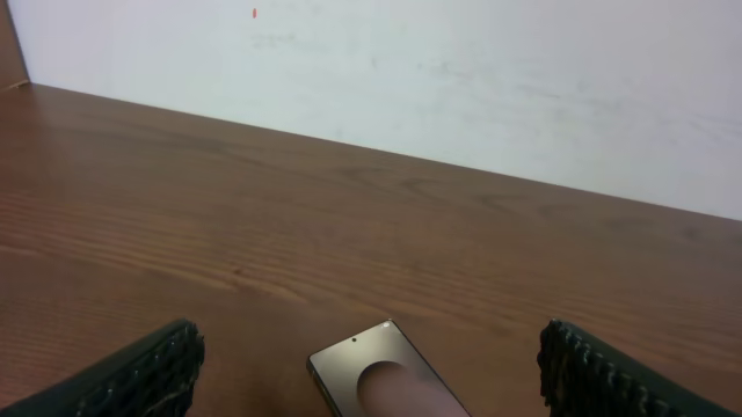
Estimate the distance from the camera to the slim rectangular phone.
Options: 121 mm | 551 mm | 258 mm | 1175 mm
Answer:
258 mm
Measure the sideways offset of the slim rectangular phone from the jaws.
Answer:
Right 3 mm
